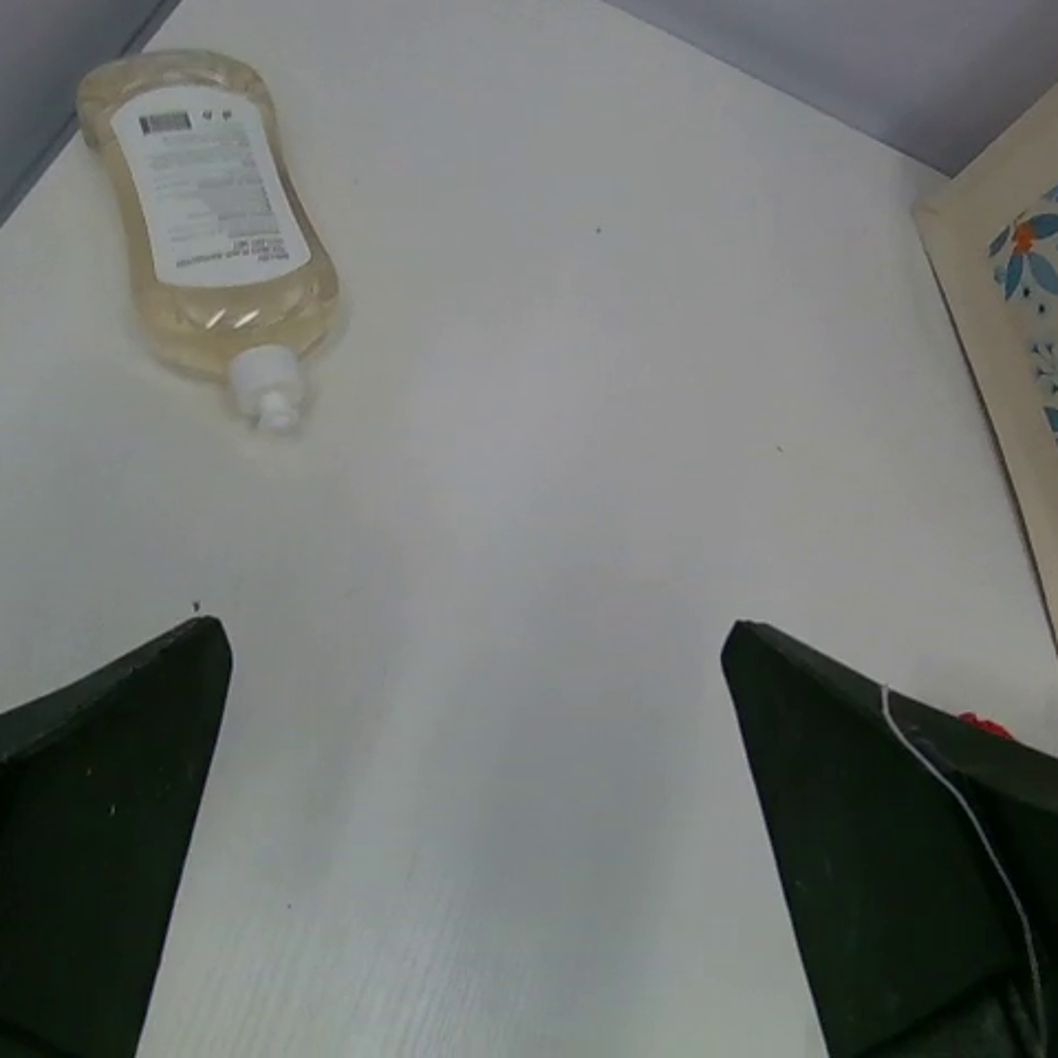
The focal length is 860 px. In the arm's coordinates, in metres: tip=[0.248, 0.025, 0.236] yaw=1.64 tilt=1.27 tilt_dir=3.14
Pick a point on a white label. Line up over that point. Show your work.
White label: pixel (219, 219)
Spot straight below the gripper: (351, 787)
Gap right in the picture ~ -0.084 m
Gap up in the picture ~ 0.238 m
Picture right, in the arm's axes = (cos(yaw), sin(yaw)) = (cos(1.64), sin(1.64)) = (-0.069, 0.998)
Picture up, in the arm's axes = (-sin(yaw), cos(yaw)) = (-0.998, -0.069)
Move = gap right * picture right + gap up * picture up = -0.084 * (-0.069, 0.998) + 0.238 * (-0.998, -0.069) = (-0.232, -0.100) m
Target = tip + move = (0.248, 0.025) + (-0.232, -0.100) = (0.016, -0.075) m
Distance to move = sqrt((-0.232)**2 + (-0.100)**2) = 0.253 m
Lined up before moving (within 0.02 m)? 0.253 >= 0.02, so no
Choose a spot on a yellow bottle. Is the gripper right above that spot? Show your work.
Yellow bottle: pixel (234, 281)
Spot straight below the gripper: (351, 787)
Gap right in the picture ~ -0.072 m
Gap up in the picture ~ 0.206 m
Picture right, in the arm's axes = (cos(yaw), sin(yaw)) = (cos(1.64), sin(1.64)) = (-0.069, 0.998)
Picture up, in the arm's axes = (-sin(yaw), cos(yaw)) = (-0.998, -0.069)
Move = gap right * picture right + gap up * picture up = -0.072 * (-0.069, 0.998) + 0.206 * (-0.998, -0.069) = (-0.201, -0.086) m
Target = tip + move = (0.248, 0.025) + (-0.201, -0.086) = (0.047, -0.061) m
Distance to move = sqrt((-0.201)**2 + (-0.086)**2) = 0.219 m
Lined up (within 0.02 m)? 0.219 >= 0.02, so no
